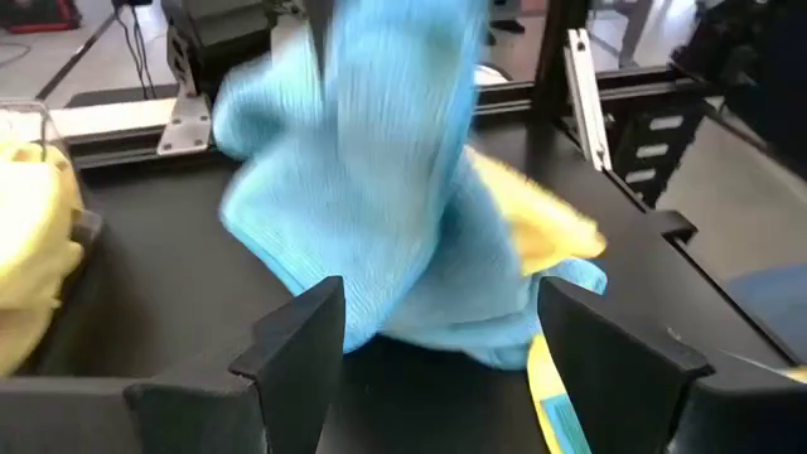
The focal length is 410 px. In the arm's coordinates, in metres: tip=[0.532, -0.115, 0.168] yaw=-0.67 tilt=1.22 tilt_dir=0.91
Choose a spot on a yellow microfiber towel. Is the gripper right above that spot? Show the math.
Yellow microfiber towel: at (40, 199)
Spot straight below the gripper: below the picture
Gap right in the picture ≈ -0.247 m
Gap up in the picture ≈ 0.138 m
Picture right, in the arm's axes = (cos(yaw), sin(yaw)) = (cos(-0.67), sin(-0.67)) = (0.784, -0.621)
Picture up, in the arm's axes = (-sin(yaw), cos(yaw)) = (0.621, 0.784)
Move = gap right × picture right + gap up × picture up = -0.247 × (0.784, -0.621) + 0.138 × (0.621, 0.784) = (-0.108, 0.262) m
New position = tip + move = (0.532, -0.115) + (-0.108, 0.262) = (0.424, 0.147) m
Length of the move = √((-0.108)² + 0.262²) = 0.283 m
Lined up (within 0.02 m)? 0.283 ≥ 0.02, so no
